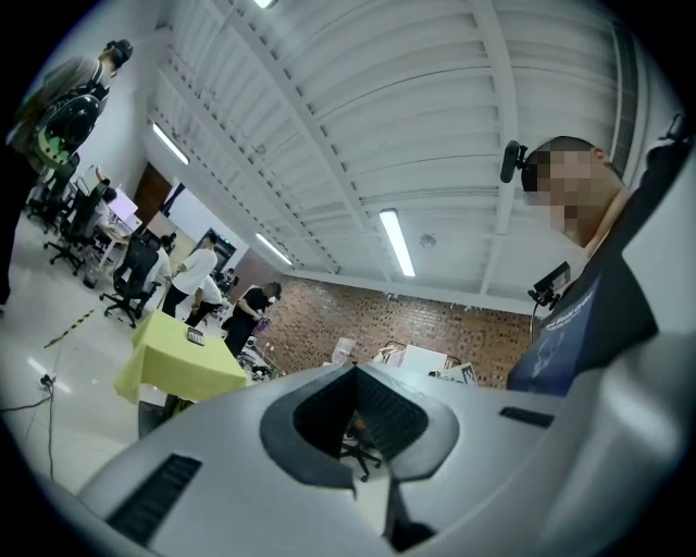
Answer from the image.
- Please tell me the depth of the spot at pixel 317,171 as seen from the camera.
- ~1948 millimeters.
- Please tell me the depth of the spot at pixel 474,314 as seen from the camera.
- ~2229 millimeters.
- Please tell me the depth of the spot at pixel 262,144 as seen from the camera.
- ~1765 millimeters.
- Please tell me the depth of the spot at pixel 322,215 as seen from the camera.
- ~2731 millimeters.
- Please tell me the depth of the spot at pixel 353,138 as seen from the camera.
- ~1411 millimeters.
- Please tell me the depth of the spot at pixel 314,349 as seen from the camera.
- ~3212 millimeters.
